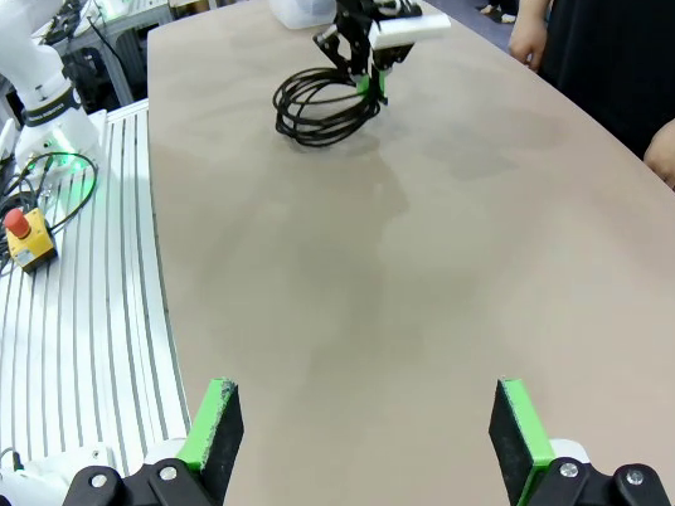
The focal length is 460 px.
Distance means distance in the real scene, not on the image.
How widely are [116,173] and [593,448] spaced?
0.877 metres

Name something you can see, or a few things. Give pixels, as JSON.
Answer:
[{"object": "held cable", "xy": [314, 132]}]

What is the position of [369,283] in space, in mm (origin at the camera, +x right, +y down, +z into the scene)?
(29, 28, 411)

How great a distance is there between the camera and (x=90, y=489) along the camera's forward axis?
80 mm

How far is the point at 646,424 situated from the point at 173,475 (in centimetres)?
36.8

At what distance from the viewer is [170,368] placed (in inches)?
20.80

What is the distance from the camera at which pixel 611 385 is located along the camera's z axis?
0.321 m

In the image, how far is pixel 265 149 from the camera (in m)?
0.559

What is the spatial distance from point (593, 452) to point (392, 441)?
0.160 metres

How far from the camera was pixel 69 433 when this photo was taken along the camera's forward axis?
1.556ft

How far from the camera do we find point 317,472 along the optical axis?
11.96 inches

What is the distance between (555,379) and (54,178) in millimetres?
943

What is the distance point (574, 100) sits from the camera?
0.689 meters

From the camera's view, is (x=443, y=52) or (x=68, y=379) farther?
(x=443, y=52)

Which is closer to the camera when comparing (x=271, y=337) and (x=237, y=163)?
(x=271, y=337)

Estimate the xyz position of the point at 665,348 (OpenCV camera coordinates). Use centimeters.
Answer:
(30.1, 8.4, 33.4)

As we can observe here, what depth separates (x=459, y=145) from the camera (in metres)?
0.533
